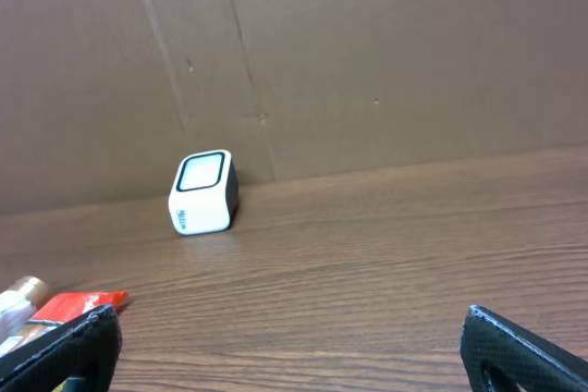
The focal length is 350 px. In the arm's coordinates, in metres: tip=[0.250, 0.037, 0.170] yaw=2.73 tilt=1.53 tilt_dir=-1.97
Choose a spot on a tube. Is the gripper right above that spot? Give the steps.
Tube: at (14, 305)
Going straight down, the gripper lands: below the picture
Error right in the picture: about -0.338 m
Error up in the picture: about 0.215 m
Picture right, in the arm's axes = (cos(yaw), sin(yaw)) = (cos(2.73), sin(2.73)) = (-0.916, 0.400)
Picture up, in the arm's axes = (-sin(yaw), cos(yaw)) = (-0.400, -0.916)
Move = error right * picture right + error up * picture up = -0.338 * (-0.916, 0.400) + 0.215 * (-0.400, -0.916) = (0.224, -0.332) m
New position = tip + move = (0.250, 0.037) + (0.224, -0.332) = (0.474, -0.295) m
Length of the move = sqrt(0.224^2 + (-0.332)^2) = 0.400 m
Lined up (within 0.02 m)? 0.400 >= 0.02, so no
